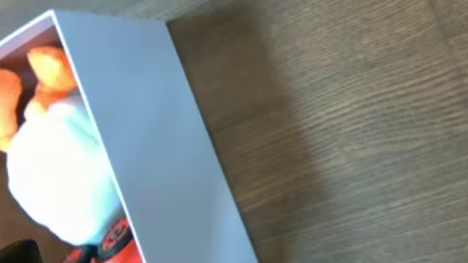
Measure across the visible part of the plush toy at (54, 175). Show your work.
Real size ≈ 10.5 cm
Edges: (13, 72), (81, 244)
Size in pixels = sqrt((81 - 13)^2 + (244 - 72)^2) = 185 px
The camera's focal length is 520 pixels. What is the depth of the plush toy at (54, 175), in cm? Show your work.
Distance from the camera = focal length * real size / size in pixels = 520 * 10.5 / 185 = 29.5 cm
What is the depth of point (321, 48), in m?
0.303
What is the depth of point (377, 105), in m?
0.292
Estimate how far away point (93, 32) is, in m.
0.274
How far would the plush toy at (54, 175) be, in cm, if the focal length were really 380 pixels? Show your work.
Distance from the camera = focal length * real size / size in pixels = 380 * 10.5 / 185 = 21.6 cm
